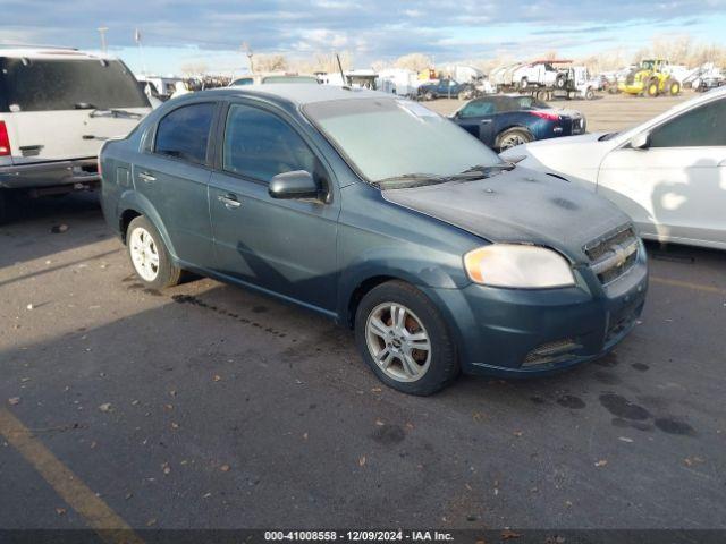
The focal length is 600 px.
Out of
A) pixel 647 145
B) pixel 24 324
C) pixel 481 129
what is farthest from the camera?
pixel 481 129

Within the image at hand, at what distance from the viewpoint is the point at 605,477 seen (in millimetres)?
2742

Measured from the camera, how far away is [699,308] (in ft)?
15.3

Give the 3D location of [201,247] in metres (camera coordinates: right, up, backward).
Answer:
(-1.22, 0.18, -4.50)

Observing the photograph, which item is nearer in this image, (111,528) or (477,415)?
(111,528)

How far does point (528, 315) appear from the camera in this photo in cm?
299

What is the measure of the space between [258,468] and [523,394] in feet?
5.14

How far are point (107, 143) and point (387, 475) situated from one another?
13.7 ft

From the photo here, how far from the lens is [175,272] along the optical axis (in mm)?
5059

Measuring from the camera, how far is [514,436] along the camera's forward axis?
3066 mm

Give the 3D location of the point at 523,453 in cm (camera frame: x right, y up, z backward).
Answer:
(78, -89, -293)

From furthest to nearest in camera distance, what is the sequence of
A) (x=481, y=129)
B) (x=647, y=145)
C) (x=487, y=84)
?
(x=487, y=84) > (x=481, y=129) > (x=647, y=145)

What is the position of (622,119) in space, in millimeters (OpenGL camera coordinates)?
(10071, 5928, -23281)

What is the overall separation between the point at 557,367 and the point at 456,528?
43.4 inches

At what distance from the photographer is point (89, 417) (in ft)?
10.8

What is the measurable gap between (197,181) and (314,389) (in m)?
1.80

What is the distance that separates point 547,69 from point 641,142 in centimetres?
3806

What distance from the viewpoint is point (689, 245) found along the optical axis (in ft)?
19.3

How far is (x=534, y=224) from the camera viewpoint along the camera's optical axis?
3287 millimetres

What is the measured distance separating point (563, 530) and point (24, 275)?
17.7 ft

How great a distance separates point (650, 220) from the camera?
576 cm

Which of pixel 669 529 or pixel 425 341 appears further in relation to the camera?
pixel 425 341

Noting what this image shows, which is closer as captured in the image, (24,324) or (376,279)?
(376,279)
